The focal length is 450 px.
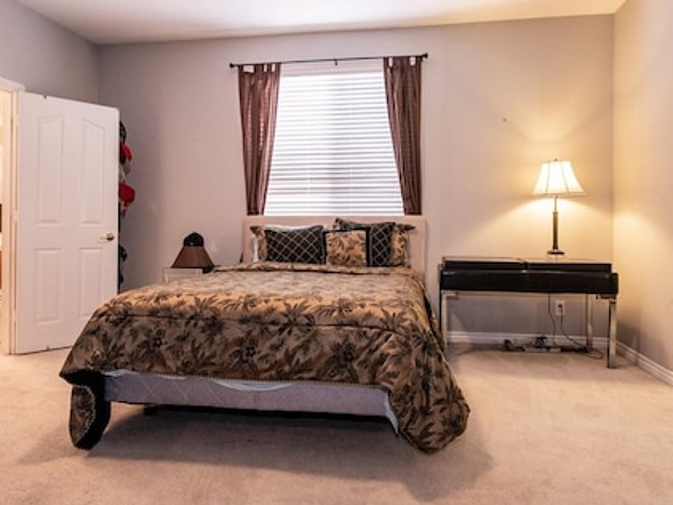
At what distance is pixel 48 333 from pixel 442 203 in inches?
138

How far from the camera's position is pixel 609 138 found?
3.71 m

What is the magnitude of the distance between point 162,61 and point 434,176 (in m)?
2.89

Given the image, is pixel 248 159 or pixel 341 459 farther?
pixel 248 159

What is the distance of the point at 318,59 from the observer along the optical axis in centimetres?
409

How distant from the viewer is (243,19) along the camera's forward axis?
3.87 meters

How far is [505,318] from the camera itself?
390 cm

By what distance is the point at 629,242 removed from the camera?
348 centimetres

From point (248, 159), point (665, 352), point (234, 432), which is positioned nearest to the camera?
point (234, 432)

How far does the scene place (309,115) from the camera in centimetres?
416

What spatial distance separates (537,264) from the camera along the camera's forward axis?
331 cm

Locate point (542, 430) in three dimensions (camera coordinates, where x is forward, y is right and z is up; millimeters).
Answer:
(2238, 1026, -876)

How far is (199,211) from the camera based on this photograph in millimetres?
4419

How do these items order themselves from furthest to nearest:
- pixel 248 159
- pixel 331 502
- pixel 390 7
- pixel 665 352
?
pixel 248 159
pixel 390 7
pixel 665 352
pixel 331 502

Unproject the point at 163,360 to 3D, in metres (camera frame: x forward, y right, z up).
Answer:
(2.06, -0.76, -0.47)

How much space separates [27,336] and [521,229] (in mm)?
4178

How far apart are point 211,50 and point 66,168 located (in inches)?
67.3

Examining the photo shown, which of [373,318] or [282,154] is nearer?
[373,318]

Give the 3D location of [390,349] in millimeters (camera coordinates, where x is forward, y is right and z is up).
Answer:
(1898, 232, -400)

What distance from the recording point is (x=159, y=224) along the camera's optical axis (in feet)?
14.8

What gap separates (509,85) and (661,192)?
152cm

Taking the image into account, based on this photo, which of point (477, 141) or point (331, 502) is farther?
point (477, 141)

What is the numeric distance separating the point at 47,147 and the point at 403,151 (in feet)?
9.83
